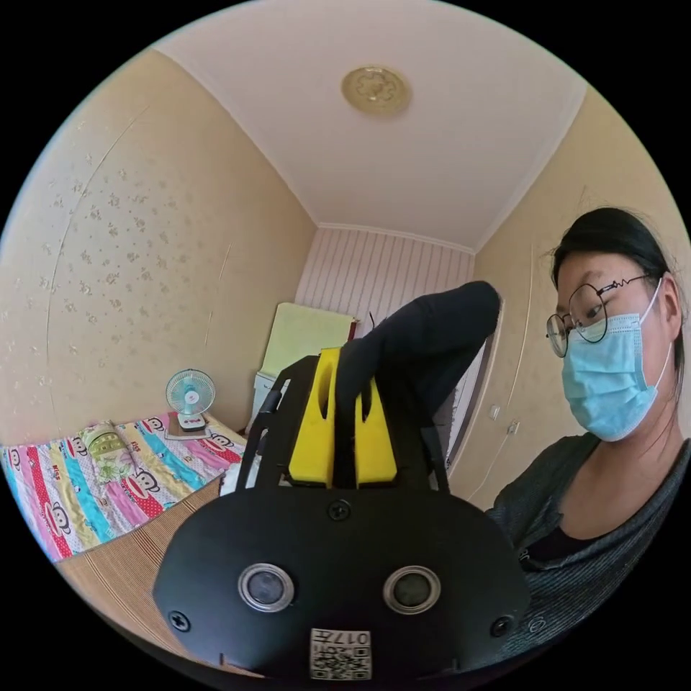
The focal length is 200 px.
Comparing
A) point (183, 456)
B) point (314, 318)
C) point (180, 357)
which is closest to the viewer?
point (183, 456)

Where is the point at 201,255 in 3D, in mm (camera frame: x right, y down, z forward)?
(-1215, -791, 1294)

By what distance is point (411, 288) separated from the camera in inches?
101.55

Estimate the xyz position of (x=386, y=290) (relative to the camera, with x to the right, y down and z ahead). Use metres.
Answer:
(0.513, -0.820, 2.630)

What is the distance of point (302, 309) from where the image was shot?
8.386 ft

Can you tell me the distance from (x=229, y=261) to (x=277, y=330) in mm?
1157

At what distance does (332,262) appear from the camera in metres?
2.749

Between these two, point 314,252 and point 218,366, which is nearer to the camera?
point 218,366

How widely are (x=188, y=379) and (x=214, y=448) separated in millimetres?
546

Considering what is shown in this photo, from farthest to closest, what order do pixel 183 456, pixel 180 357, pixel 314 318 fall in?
pixel 314 318 → pixel 180 357 → pixel 183 456

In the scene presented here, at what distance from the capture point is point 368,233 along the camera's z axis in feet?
8.707

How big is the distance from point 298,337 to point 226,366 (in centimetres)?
96.4

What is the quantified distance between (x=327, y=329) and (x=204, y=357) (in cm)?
143.5

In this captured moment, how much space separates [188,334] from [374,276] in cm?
229.6

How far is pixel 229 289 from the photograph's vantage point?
1.717m

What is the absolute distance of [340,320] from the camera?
2469 mm

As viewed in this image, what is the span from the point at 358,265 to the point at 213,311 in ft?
6.338

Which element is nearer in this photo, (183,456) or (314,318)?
(183,456)

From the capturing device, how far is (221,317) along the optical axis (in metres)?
1.713

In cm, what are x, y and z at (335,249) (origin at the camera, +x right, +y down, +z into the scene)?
(-20.0, -148.7, 274.2)

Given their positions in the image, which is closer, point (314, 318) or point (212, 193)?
point (212, 193)

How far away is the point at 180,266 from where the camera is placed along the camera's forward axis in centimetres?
115.4

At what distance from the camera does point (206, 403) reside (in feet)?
4.401
